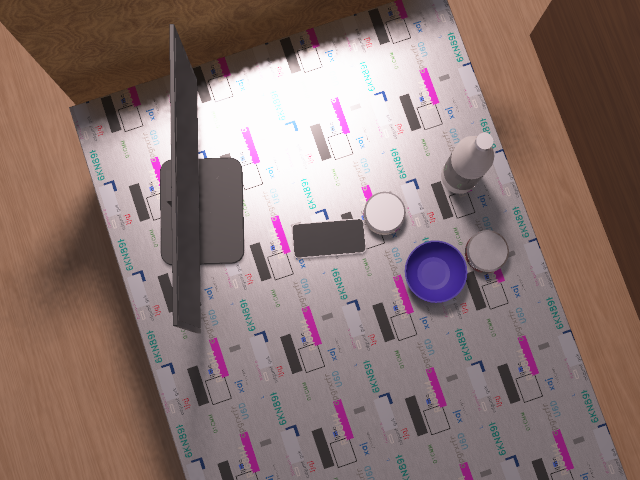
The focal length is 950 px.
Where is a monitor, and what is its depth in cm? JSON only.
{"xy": [212, 198], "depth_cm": 195.5}
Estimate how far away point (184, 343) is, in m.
1.93
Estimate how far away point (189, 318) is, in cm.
167.4
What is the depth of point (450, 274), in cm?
194.0
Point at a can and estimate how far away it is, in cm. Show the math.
Position in the image: (384, 213)
Edges: (363, 213), (405, 213)
Size in pixels = 405 - 363 = 42 px
Actual size ≈ 8.5 cm
Depth = focal length * actual size / size in pixels = 950 * 8.5 / 42 = 192.3 cm
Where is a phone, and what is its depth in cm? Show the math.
Position in the image: (328, 238)
Edges: (292, 241), (364, 235)
Size in pixels = sqrt((364 - 292)^2 + (241 - 235)^2) = 72 px
Actual size ≈ 14.7 cm
Depth = focal length * actual size / size in pixels = 950 * 14.7 / 72 = 194.0 cm
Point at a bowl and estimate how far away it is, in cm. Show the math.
Position in the image: (436, 271)
Edges: (436, 240), (436, 302)
Size in pixels = 302 - 240 = 62 px
Actual size ≈ 12.5 cm
Depth = focal length * actual size / size in pixels = 950 * 12.5 / 62 = 191.5 cm
